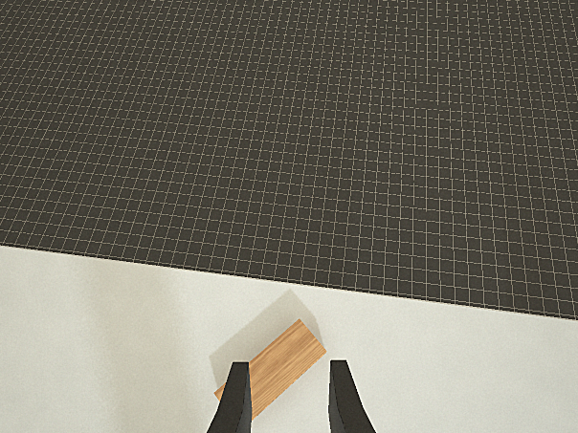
What depth would a depth sensor at the camera report for the block at pixel [280, 365]?
[A] 0.56 meters [B] 0.85 meters [C] 0.25 meters [D] 0.37 meters
-> [D]
From where this photo was taken, how far away is pixel [344, 230]?
[A] 1.30 meters [B] 0.78 meters
-> [A]
closest to cam between pixel [229, 273] and pixel [258, 143]?
[A] pixel [258, 143] [B] pixel [229, 273]
-> [B]
i need the depth for pixel [319, 419]
[A] 0.23 meters [B] 0.37 meters
-> [B]
When you look at this picture and think about how far things are from the camera, which would you say is nearer, pixel [168, 260] or pixel [17, 140]?
[A] pixel [17, 140] [B] pixel [168, 260]
-> [B]
What is the distance between the camera and pixel [316, 103]?
[A] 0.70 meters [B] 1.53 meters [C] 7.34 meters [D] 3.36 meters
-> [B]
Measure how far the block at pixel [280, 365] and pixel [17, 140] are from each other.
[A] 0.81 meters [B] 0.40 meters [C] 1.65 meters [D] 3.36 meters
-> [C]
